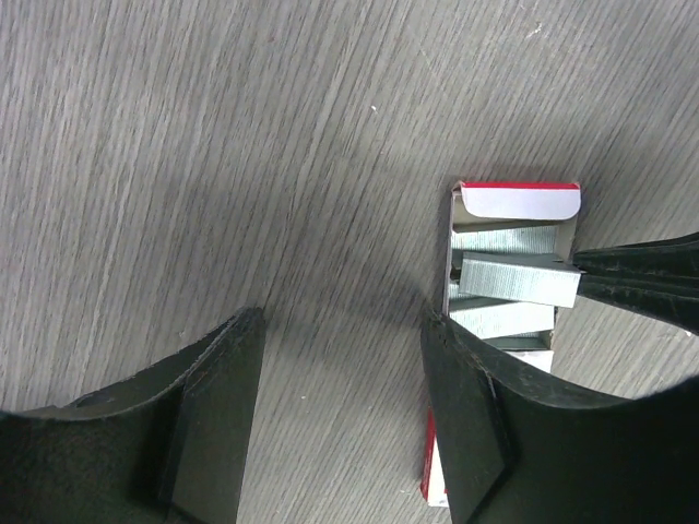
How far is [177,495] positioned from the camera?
0.073 metres

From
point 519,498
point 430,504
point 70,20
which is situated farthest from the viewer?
point 430,504

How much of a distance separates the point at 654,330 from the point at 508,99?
10.2 cm

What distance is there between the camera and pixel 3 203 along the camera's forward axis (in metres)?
0.138

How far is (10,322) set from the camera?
5.95 inches

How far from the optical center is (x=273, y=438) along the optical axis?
16.8cm

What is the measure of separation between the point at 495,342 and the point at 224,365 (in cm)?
9.4

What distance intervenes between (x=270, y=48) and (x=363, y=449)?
0.485ft

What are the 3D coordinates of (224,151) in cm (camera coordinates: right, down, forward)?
(-4.0, -3.6, 13.5)

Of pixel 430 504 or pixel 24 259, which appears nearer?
pixel 24 259

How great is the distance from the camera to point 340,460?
0.565 feet

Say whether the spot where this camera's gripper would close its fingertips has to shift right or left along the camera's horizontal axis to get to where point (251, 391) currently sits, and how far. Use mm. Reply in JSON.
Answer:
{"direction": "left", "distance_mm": 27}

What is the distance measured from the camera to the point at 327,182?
13.9 centimetres

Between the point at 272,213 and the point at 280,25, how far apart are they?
0.056 m

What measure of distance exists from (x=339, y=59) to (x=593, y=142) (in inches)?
3.35

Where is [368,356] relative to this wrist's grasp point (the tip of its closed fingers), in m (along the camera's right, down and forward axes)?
(0.010, 0.016, 0.009)

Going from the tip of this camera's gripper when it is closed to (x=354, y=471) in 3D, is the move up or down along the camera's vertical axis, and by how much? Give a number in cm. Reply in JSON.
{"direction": "down", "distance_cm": 6.6}

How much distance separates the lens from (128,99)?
13.0 centimetres

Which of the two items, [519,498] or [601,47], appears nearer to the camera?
[519,498]

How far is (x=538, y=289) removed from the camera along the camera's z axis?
137 mm

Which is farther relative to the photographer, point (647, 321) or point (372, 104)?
point (647, 321)

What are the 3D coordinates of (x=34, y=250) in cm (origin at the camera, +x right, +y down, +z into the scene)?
(-10.7, -0.5, 14.3)

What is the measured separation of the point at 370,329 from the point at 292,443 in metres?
0.058

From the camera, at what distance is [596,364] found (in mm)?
162

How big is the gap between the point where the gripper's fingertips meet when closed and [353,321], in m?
0.007

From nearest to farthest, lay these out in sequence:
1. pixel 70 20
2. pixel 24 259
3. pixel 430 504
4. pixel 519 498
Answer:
pixel 519 498, pixel 70 20, pixel 24 259, pixel 430 504

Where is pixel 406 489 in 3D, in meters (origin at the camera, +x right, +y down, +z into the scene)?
(0.023, 0.094, 0.178)
